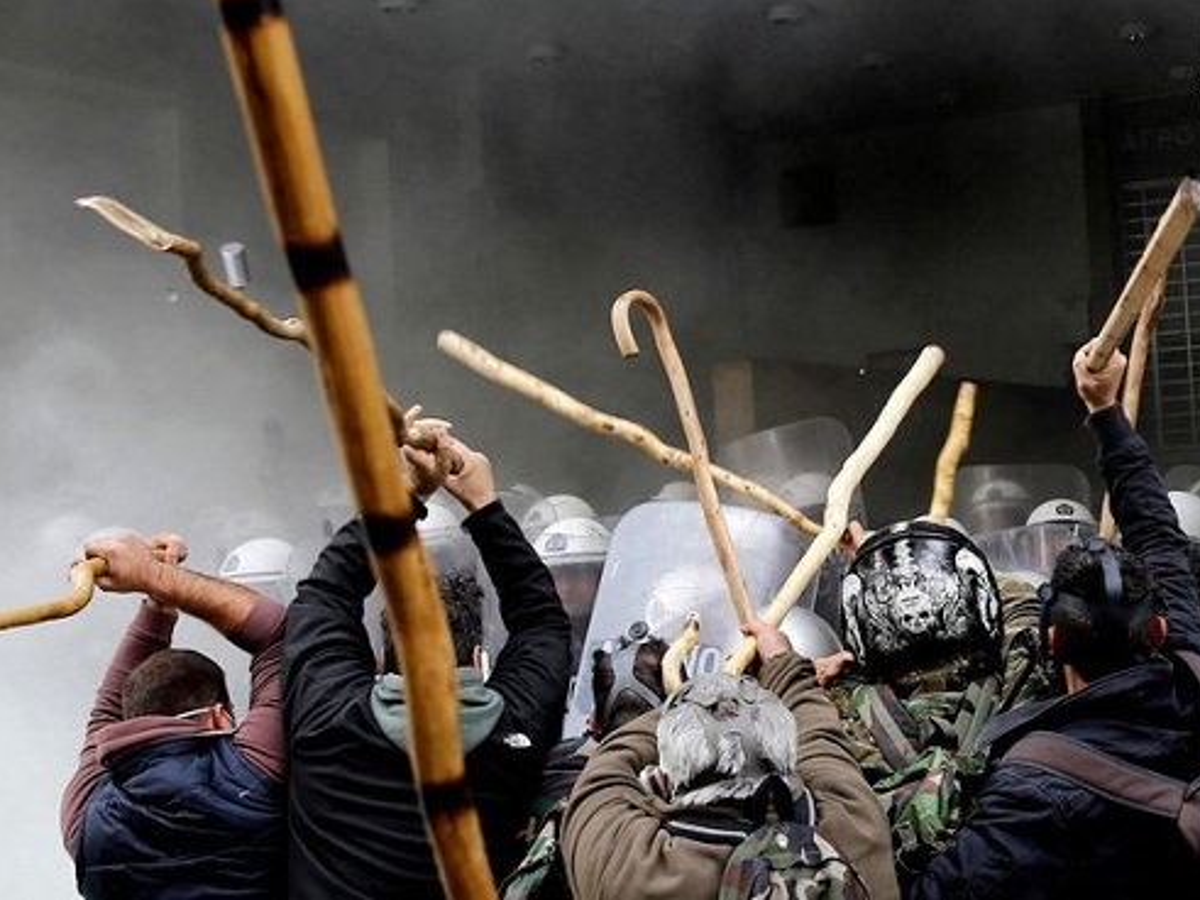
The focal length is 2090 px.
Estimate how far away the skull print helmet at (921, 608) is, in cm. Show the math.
Edges: (838, 605), (1003, 605)
Physical size ≈ 23.8 cm
Size in the image = 1003 − 838 = 165 px
Distance from the camera = focal length × physical size ÷ size in the image = 2090 × 23.8 ÷ 165 = 301.5 cm
